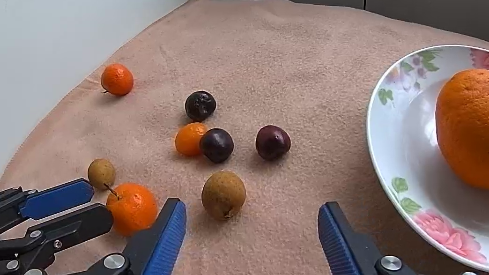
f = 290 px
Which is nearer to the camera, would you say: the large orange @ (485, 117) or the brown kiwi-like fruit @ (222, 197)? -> large orange
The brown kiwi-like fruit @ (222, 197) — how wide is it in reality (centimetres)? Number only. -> 2.6
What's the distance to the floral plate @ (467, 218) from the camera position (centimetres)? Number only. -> 12.2
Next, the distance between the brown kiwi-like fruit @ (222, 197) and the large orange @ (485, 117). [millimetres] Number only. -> 153
